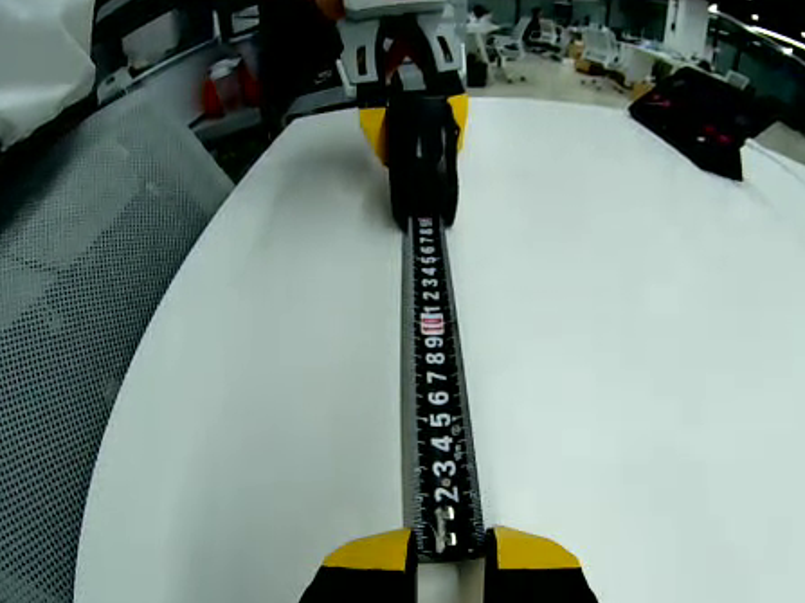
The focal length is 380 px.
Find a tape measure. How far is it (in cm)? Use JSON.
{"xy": [443, 521], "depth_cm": 11.8}
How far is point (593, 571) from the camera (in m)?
0.117
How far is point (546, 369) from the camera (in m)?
0.175
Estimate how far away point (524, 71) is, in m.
3.518
